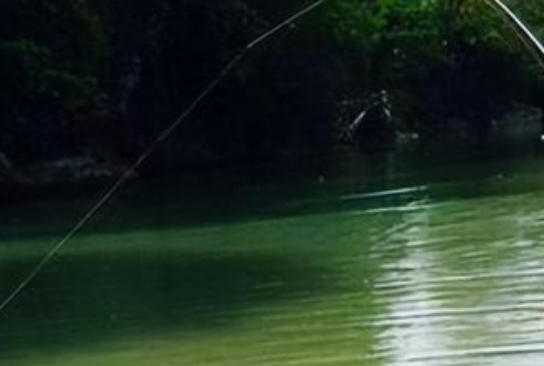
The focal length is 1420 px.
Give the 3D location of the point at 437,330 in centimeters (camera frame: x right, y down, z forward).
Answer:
(110, 98, 943)

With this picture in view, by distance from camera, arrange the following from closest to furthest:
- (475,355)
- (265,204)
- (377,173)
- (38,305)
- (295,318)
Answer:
(475,355) → (295,318) → (38,305) → (265,204) → (377,173)

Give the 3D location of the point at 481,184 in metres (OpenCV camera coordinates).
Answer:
(3.24, 0.03, 21.94)

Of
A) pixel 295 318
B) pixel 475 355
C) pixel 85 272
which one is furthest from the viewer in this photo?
pixel 85 272

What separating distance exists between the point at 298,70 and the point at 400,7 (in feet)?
33.7

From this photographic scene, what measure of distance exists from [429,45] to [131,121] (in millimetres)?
14987

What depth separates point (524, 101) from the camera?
162ft

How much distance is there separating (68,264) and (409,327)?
664cm

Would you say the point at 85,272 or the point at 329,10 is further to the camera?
the point at 329,10

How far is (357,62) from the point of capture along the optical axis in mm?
41239

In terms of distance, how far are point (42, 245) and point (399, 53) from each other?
29613 millimetres

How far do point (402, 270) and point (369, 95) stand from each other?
30.2 m

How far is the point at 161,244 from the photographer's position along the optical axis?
16.9 m

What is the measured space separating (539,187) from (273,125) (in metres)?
17.5

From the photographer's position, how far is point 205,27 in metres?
35.2

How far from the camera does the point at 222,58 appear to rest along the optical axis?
116 feet

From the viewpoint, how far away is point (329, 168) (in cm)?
3047

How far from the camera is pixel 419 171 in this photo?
27313 millimetres

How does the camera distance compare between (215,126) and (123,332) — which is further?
(215,126)

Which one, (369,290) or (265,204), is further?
(265,204)

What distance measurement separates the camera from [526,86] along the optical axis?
4938 centimetres

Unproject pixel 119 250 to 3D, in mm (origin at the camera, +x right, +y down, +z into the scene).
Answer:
(-1776, 791, 16522)

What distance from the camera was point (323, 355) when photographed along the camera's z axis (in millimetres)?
8866
